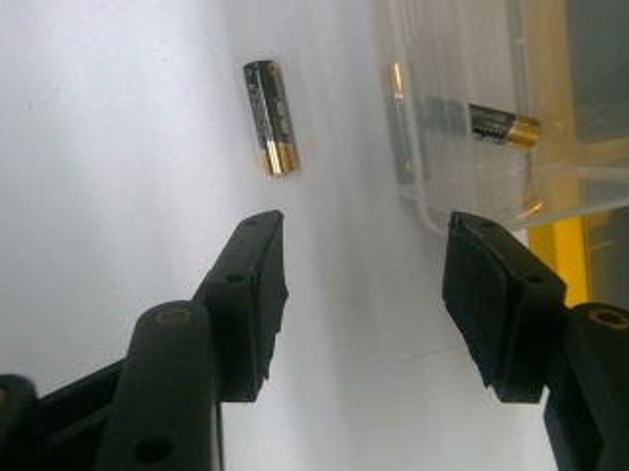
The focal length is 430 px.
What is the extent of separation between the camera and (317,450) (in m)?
0.236

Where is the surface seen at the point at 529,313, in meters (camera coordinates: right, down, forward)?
(0.038, 0.014, 0.073)

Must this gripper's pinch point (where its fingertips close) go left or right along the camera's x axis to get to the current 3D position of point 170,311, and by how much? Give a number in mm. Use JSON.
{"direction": "left", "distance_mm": 38}

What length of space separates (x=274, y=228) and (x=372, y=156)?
12.2cm

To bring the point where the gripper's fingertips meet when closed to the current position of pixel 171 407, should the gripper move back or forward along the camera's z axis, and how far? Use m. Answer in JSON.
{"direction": "back", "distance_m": 0.058}

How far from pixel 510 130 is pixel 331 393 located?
159 mm

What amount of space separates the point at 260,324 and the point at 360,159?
0.470ft

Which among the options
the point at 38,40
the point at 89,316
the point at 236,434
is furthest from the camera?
the point at 236,434

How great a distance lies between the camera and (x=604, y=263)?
0.195m

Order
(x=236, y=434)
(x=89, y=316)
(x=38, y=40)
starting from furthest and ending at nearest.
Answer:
(x=236, y=434) > (x=89, y=316) > (x=38, y=40)

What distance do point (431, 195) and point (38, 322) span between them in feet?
0.650

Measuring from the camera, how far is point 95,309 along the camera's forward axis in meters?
0.205

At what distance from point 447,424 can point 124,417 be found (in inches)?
9.21

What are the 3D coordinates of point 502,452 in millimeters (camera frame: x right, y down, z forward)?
(114, 132, 253)

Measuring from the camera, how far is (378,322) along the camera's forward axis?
0.226 m

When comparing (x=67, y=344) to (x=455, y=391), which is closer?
(x=67, y=344)

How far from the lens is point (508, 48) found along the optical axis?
20.7 cm

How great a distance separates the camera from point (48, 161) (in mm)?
190

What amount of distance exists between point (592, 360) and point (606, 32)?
0.539ft

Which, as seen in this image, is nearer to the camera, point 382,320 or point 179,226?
point 179,226

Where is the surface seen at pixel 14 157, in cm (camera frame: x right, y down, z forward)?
(-12.9, -3.3, 18.8)

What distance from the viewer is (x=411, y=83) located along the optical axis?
205 mm

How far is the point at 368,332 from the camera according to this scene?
22.7 cm

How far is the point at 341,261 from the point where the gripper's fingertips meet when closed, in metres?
0.106

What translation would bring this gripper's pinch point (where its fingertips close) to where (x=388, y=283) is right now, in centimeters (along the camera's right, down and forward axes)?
(2.6, 1.9, 11.1)

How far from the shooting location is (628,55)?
15.8 cm
